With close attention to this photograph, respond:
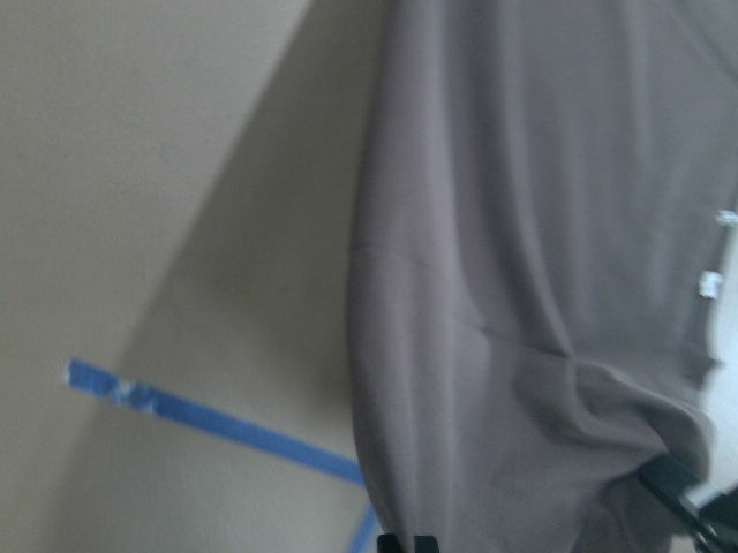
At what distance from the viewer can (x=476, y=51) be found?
0.270 metres

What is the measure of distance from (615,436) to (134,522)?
9.80 inches

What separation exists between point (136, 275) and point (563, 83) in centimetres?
25.1

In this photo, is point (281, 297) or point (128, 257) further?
point (281, 297)

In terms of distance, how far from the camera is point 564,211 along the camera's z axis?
30.7 cm

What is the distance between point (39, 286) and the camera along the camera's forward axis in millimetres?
191

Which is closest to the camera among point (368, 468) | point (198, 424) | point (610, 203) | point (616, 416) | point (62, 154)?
point (368, 468)

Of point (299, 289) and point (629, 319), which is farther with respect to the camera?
point (629, 319)

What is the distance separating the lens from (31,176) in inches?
7.39

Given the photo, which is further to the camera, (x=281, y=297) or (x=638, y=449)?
(x=638, y=449)

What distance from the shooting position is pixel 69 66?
0.191 metres

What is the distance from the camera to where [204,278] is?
0.219m

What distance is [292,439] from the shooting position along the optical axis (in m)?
0.242

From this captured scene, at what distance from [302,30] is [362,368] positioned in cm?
15.0

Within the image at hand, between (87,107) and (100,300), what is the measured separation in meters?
0.071

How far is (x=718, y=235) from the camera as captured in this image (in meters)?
0.398

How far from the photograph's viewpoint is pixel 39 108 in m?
0.188

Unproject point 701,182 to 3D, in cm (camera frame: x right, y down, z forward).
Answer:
(23.9, -7.0, 38.4)

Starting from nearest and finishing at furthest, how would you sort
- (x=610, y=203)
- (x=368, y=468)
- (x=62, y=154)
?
1. (x=368, y=468)
2. (x=62, y=154)
3. (x=610, y=203)

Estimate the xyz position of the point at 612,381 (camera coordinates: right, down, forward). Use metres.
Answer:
(0.141, 0.059, 0.311)

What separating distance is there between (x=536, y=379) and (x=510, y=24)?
0.190m

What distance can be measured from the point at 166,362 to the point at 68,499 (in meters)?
0.060

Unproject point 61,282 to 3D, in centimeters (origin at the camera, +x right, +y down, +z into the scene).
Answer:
(-11.2, 0.1, 19.4)
